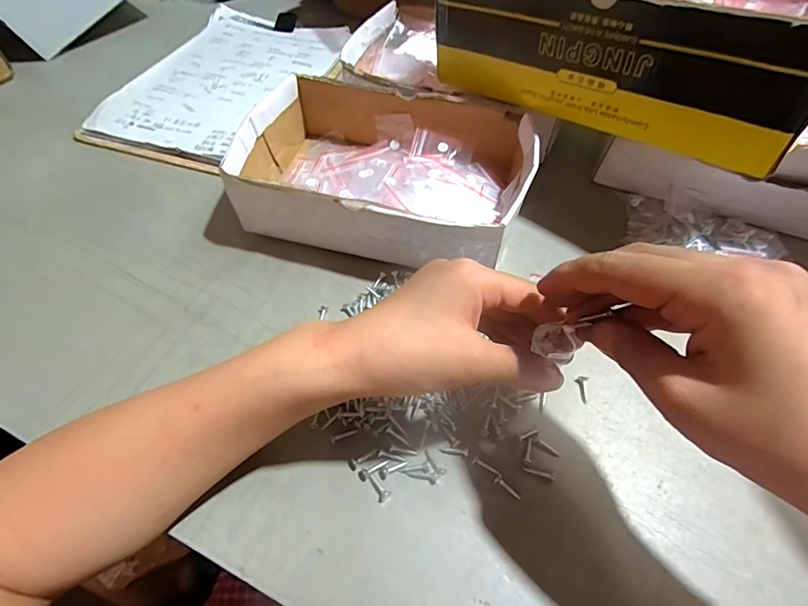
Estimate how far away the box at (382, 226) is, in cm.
38.5
